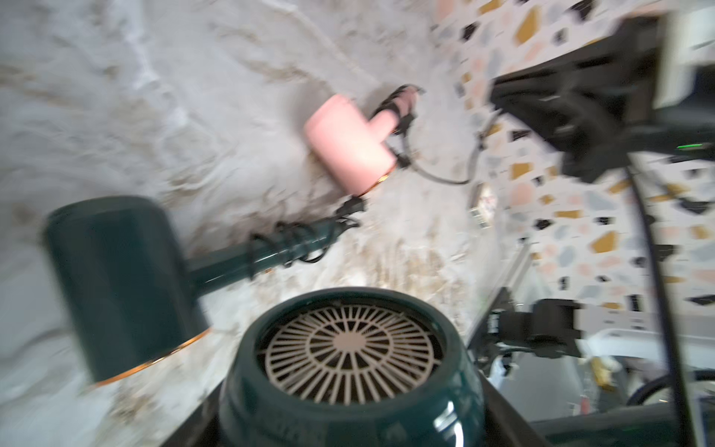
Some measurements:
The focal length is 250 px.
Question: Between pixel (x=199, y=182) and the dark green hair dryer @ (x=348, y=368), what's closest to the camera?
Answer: the dark green hair dryer @ (x=348, y=368)

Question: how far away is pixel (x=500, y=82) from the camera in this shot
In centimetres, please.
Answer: 21.6 cm

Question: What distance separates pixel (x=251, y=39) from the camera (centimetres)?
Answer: 33.4 cm

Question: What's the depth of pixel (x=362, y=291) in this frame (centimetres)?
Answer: 9.4 cm

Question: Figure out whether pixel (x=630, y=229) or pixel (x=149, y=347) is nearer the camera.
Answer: pixel (x=149, y=347)

